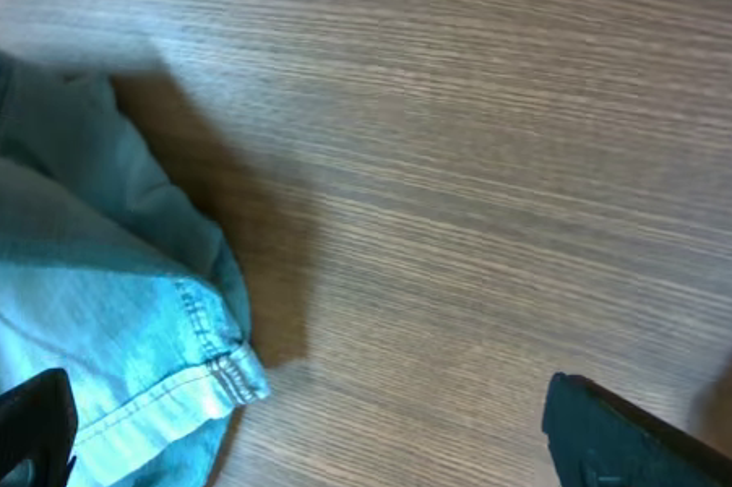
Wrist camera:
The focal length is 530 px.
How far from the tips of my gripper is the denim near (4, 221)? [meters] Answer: 0.166
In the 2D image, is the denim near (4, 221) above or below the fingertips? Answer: above
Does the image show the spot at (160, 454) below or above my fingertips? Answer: below
